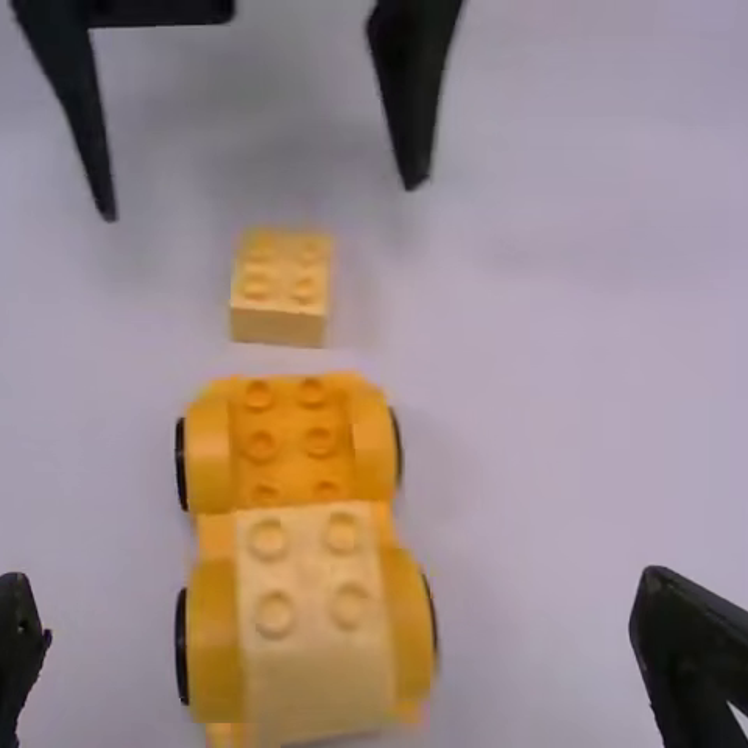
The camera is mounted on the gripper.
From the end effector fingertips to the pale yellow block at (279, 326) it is 0.13 m.
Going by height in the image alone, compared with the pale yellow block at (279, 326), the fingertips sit lower.
